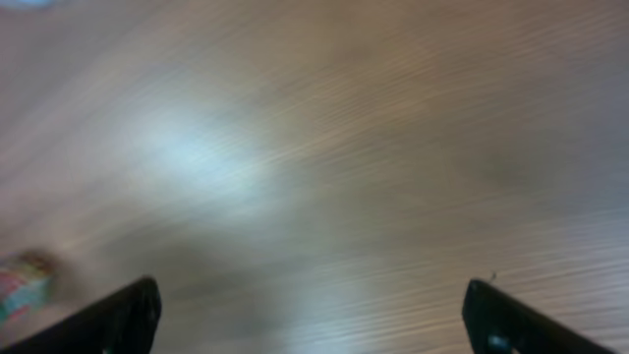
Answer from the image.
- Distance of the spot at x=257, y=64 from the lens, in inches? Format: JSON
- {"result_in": 9.1}
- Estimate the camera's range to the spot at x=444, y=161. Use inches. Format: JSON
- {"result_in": 8.1}
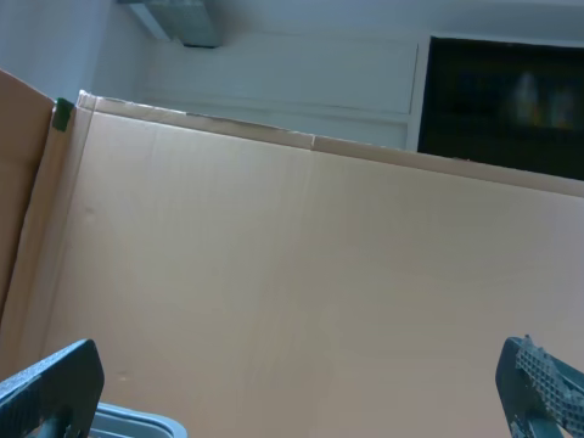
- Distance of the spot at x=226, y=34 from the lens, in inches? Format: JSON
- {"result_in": 102.3}
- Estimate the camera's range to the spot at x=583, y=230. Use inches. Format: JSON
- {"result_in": 30.4}
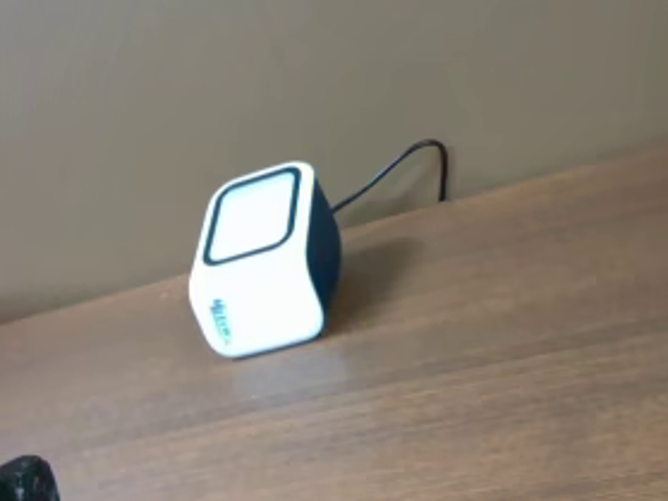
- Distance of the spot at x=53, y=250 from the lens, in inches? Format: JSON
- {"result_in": 30.6}
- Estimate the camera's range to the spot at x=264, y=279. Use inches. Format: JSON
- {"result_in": 20.6}
